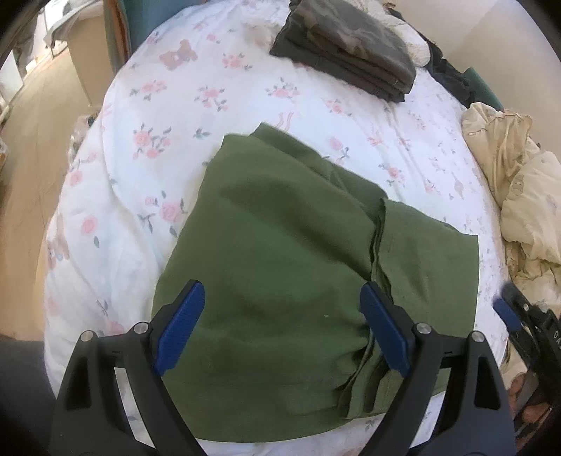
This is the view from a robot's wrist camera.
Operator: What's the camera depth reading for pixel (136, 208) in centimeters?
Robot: 16.8
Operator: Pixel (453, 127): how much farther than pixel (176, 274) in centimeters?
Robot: 33.8
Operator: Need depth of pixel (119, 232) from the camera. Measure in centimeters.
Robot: 15.6
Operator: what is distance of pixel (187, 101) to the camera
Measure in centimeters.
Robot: 22.1
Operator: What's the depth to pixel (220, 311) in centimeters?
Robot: 13.2
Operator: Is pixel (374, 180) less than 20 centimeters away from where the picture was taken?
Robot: Nope.
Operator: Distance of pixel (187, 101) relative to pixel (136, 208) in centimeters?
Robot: 15.1
